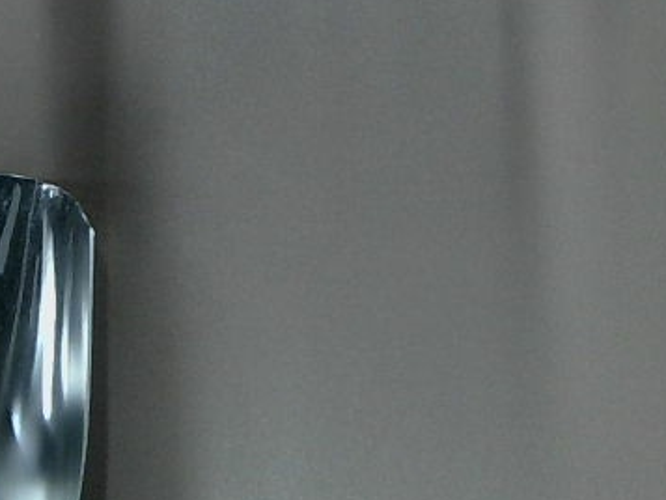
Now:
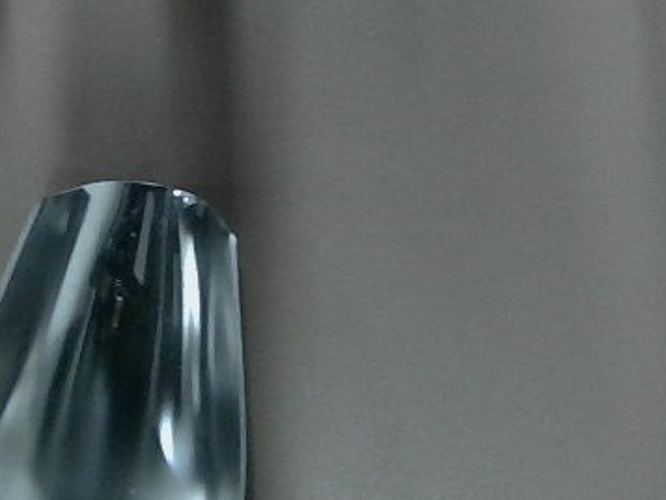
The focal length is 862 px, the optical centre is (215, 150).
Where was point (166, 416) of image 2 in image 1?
[17, 406]
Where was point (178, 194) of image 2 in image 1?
[45, 188]
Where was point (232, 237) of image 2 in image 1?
[91, 231]
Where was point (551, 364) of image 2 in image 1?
[403, 369]
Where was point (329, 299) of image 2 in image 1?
[192, 298]
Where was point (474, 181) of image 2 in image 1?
[339, 188]
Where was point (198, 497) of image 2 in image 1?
[41, 486]
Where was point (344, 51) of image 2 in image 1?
[219, 55]
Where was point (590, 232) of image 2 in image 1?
[447, 241]
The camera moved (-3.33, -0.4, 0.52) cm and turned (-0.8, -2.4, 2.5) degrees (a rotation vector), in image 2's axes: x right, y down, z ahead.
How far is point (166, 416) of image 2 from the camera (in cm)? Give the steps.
In image 1: (17, 406)
Lens distortion: small
Corrected for the turn = (17, 406) rotated by (0.8, 2.4, -2.5) degrees = (66, 398)
Shift in x = 66 - 166 = -100 px
Pixels from centre = 66 - 215 = -149 px
Depth = (focal length * move right - pixels from centre * move ahead) / shift = (862 * (-3.33) - (-149) * 0.52) / (-100) = (-2870.46 - (-77.48)) / (-100) = -2792.98 / (-100) = 27.9 cm
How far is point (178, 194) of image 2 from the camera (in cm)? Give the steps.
In image 1: (45, 188)
Lens distortion: small
Corrected for the turn = (45, 188) rotated by (0.8, 2.4, -2.5) degrees = (84, 182)
Shift in x = 84 - 178 = -94 px
Pixels from centre = 84 - 215 = -131 px
Depth = (focal length * move right - pixels from centre * move ahead) / shift = (862 * (-3.33) - (-131) * 0.52) / (-94) = (-2870.46 - (-68.12)) / (-94) = -2802.34 / (-94) = 29.8 cm
